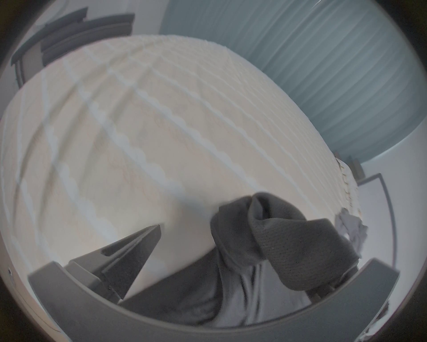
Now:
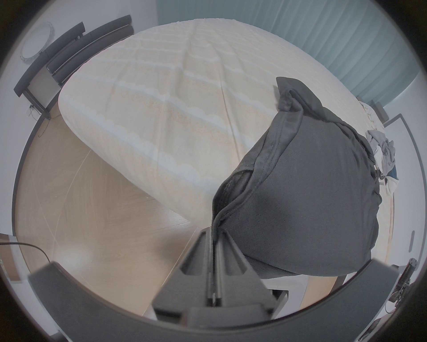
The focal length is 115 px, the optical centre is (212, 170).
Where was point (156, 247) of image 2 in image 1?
out of view
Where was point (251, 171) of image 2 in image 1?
moved
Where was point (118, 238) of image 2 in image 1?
out of view
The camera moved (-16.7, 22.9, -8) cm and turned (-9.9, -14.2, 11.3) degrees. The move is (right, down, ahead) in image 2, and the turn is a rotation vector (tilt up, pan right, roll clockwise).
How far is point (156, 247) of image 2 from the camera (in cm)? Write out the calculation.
Same point in image 1: out of view, so can't triangulate
Estimated depth ≈ 43.7 cm
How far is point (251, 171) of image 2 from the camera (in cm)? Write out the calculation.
Same point in image 1: it moved, so can't triangulate
Estimated depth ≈ 11.8 cm
